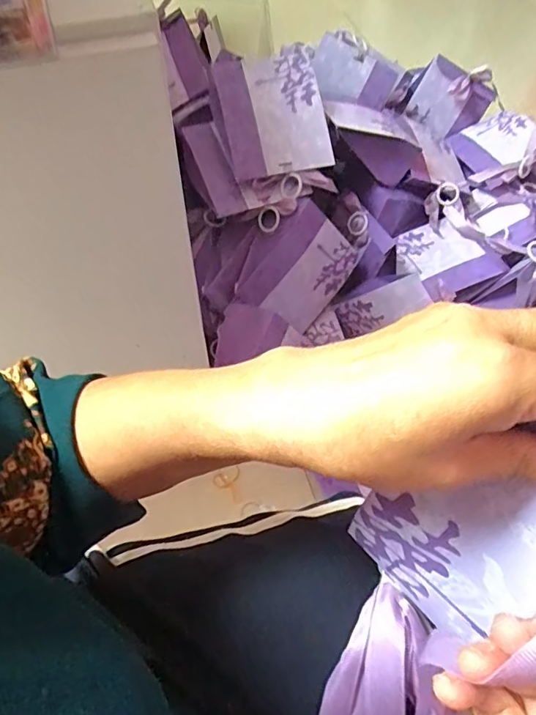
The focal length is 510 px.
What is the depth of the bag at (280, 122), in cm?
64.0
